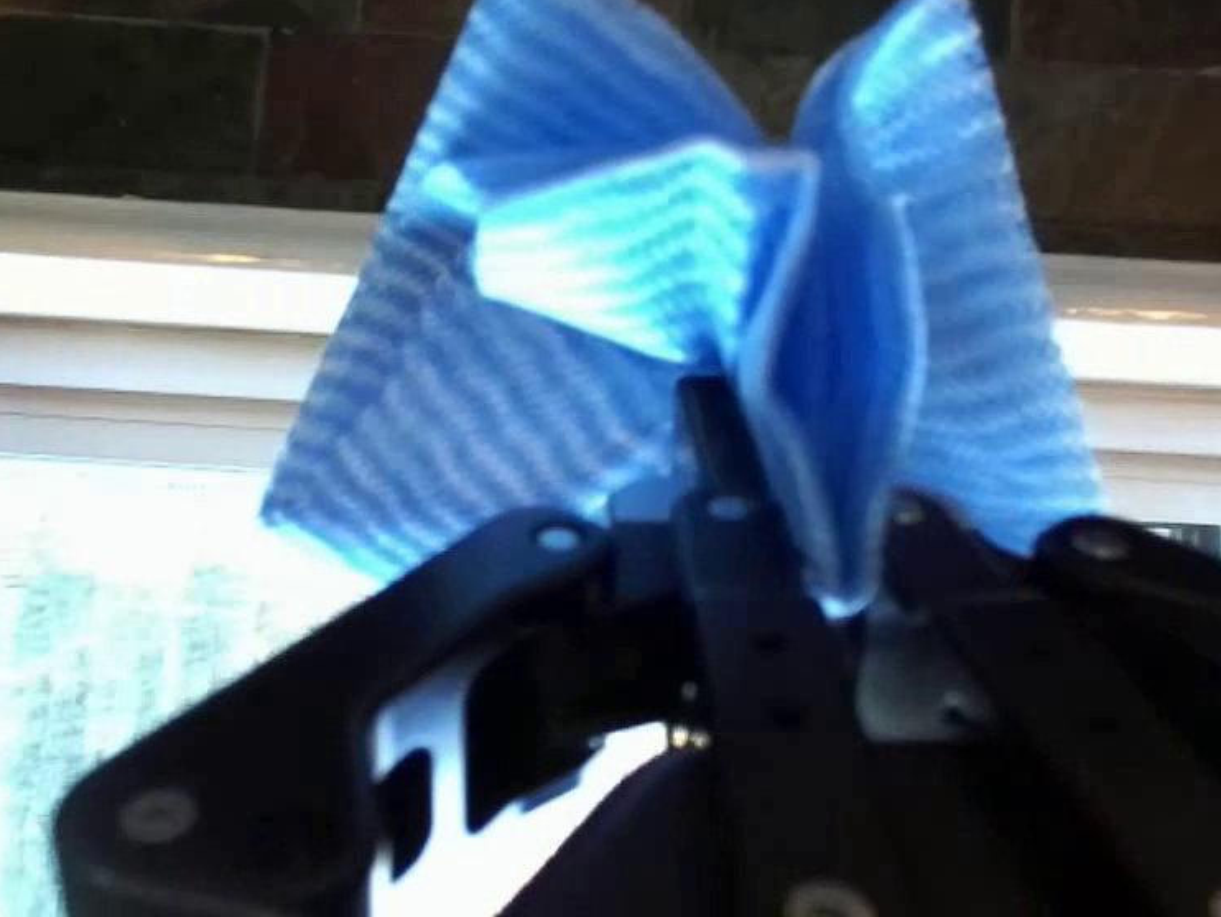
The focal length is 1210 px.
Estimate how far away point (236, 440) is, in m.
0.435
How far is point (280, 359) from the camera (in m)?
0.420
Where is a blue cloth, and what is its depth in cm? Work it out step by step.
Location: (622, 247)
Edges: (374, 246), (1047, 297)
Size in the image = √((1047 − 374)² + (297 − 246)²) = 675 px
Actual size ≈ 8.6 cm
Depth = focal length × actual size ÷ size in the image = 1210 × 8.6 ÷ 675 = 15.4 cm
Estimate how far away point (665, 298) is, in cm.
15.5
